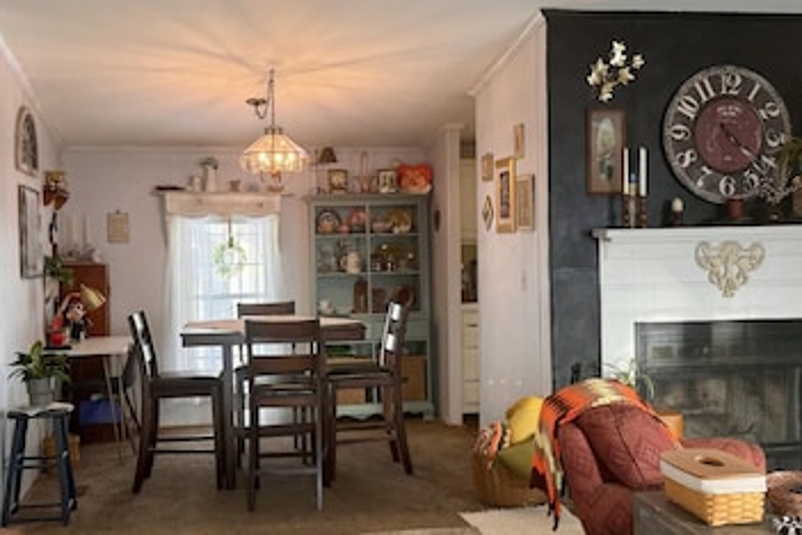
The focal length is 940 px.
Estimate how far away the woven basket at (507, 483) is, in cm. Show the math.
Endpoints: (472, 459), (543, 503)
Physical size ≈ 42.1 cm
Apparent size = √((543 - 472)² + (503 - 459)²) = 84 px
Distance from the camera = focal length · physical size / apparent size = 940 · 42.1 / 84 = 471.1 cm
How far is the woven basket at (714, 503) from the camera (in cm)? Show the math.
Endpoints: (664, 493), (765, 503)
Physical size ≈ 24.1 cm
Apparent size = √((765 - 664)² + (503 - 493)²) = 101 px
Distance from the camera = focal length · physical size / apparent size = 940 · 24.1 / 101 = 224.3 cm
